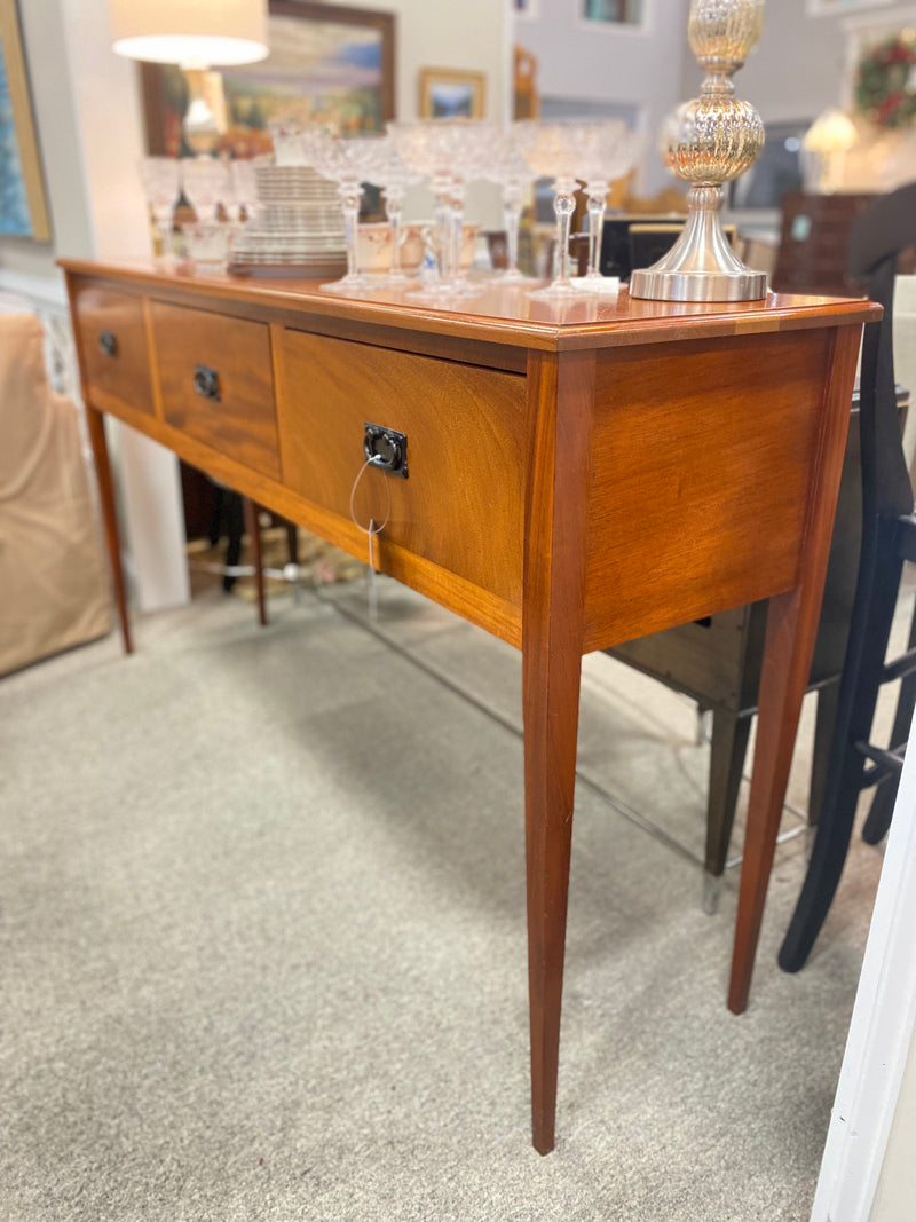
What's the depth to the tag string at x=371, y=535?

Approximately 1.49 m.

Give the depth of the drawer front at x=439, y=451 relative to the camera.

The depth is 1.33 m.

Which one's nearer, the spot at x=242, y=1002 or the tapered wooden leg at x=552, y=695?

Closer: the tapered wooden leg at x=552, y=695

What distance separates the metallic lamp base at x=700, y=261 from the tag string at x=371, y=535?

Close to 0.47 m.

